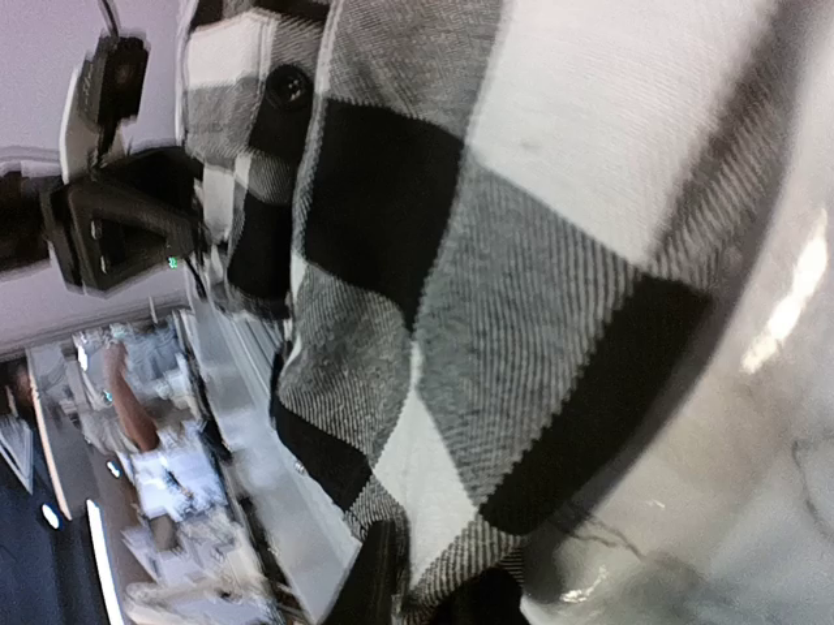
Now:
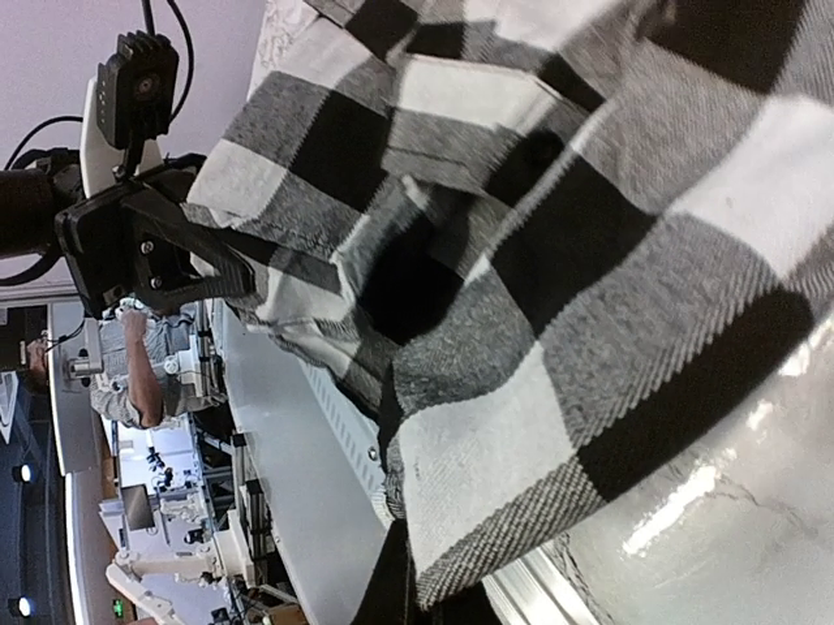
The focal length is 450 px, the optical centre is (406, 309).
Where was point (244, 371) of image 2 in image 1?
[218, 391]
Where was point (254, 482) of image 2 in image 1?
[246, 500]
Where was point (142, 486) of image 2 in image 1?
[166, 515]
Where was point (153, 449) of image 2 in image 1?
[172, 476]
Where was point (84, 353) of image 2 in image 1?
[69, 393]
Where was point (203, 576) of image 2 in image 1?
[224, 597]
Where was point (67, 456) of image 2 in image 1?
[67, 493]
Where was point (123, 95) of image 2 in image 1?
moved
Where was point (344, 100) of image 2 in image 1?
hidden
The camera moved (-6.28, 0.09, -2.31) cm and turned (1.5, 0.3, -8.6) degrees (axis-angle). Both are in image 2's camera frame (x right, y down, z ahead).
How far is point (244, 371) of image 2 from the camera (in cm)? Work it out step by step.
Match in image 1: (218, 391)
Lens distortion: too large to triangulate
Depth by eye: about 69.4 cm
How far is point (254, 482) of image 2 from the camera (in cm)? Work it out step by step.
Match in image 1: (246, 500)
Lens distortion: too large to triangulate
Depth by eye: about 69.7 cm
